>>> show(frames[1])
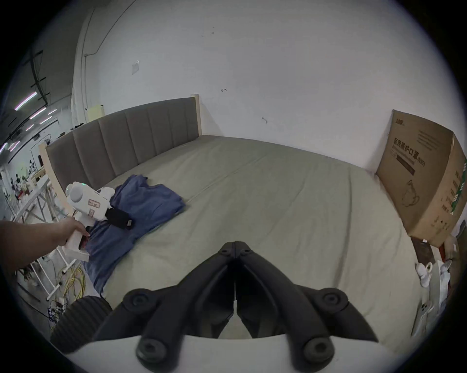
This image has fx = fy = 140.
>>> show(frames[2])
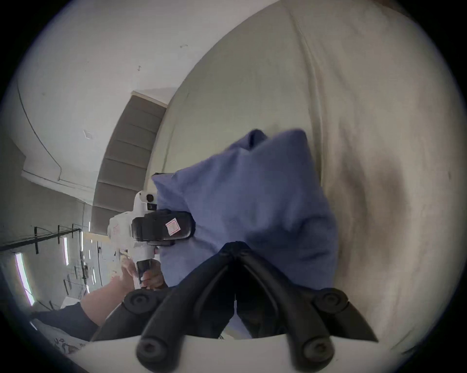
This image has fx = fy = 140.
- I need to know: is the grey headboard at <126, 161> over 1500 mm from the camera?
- No
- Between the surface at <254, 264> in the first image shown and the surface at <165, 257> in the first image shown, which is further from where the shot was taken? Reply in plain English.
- Between the surface at <165, 257> in the first image shown and the surface at <254, 264> in the first image shown, the one lying at greater depth is the surface at <165, 257> in the first image shown.
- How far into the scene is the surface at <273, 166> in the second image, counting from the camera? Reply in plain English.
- The distance between the lens and the surface at <273, 166> in the second image is 106 mm.
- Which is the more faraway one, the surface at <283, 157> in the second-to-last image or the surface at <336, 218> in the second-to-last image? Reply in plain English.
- Of the surface at <283, 157> in the second-to-last image and the surface at <336, 218> in the second-to-last image, the one with the larger depth is the surface at <283, 157> in the second-to-last image.
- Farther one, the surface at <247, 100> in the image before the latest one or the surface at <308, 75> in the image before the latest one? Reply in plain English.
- Between the surface at <247, 100> in the image before the latest one and the surface at <308, 75> in the image before the latest one, the object deeper in the scene is the surface at <247, 100> in the image before the latest one.
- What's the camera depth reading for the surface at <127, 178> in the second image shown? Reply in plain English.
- Looking through the camera, the surface at <127, 178> in the second image shown is about 753 mm away.
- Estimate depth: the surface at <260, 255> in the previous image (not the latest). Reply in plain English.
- Looking through the camera, the surface at <260, 255> in the previous image (not the latest) is about 293 mm away.
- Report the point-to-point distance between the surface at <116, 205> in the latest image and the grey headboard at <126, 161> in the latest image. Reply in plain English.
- The vector from the surface at <116, 205> in the latest image to the grey headboard at <126, 161> in the latest image has a length of 310 mm.
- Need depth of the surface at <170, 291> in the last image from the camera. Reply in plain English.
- The scene depth at the surface at <170, 291> in the last image is 52 mm.
